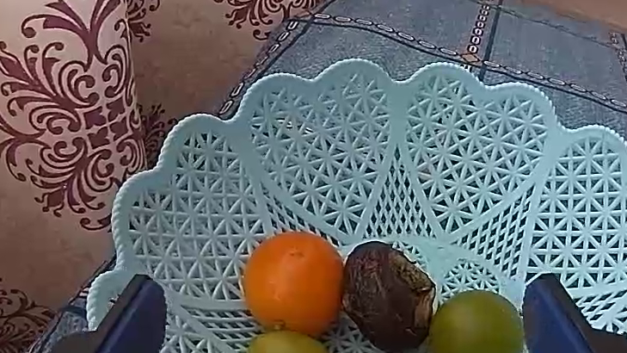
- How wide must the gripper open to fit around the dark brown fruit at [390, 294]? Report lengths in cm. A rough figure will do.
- 4cm
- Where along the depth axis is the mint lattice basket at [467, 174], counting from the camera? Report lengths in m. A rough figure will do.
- 0.24m
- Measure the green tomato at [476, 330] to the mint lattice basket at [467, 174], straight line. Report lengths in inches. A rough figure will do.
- 4in
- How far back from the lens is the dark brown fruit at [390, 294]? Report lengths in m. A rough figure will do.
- 0.17m
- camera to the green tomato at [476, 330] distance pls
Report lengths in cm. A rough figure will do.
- 16cm
